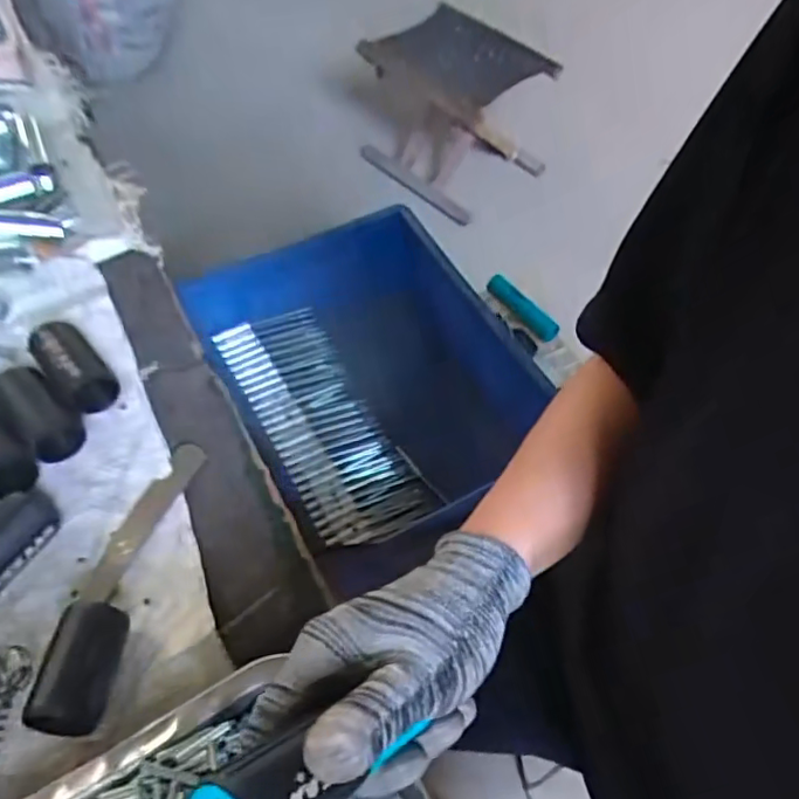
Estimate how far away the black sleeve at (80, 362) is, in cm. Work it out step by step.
Endpoints: (39, 325), (107, 409)
True span: about 7.2 cm
Apparent span = sqrt((107 - 39)^2 + (409 - 325)^2) = 108 px
Focal length: about 670 px
Distance = focal length * true span / apparent span = 670 * 7.2 / 108 = 44.7 cm
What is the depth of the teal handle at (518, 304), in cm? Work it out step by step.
Endpoints: (490, 279), (556, 338)
True span: about 12.1 cm
Apparent span = sqrt((556 - 490)^2 + (338 - 279)^2) = 89 px
Distance = focal length * true span / apparent span = 670 * 12.1 / 89 = 91.1 cm
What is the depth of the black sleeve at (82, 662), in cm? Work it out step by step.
Endpoints: (106, 601), (52, 735)
True span: about 7.5 cm
Apparent span = sqrt((106 - 52)^2 + (735 - 601)^2) = 144 px
Distance = focal length * true span / apparent span = 670 * 7.5 / 144 = 34.9 cm
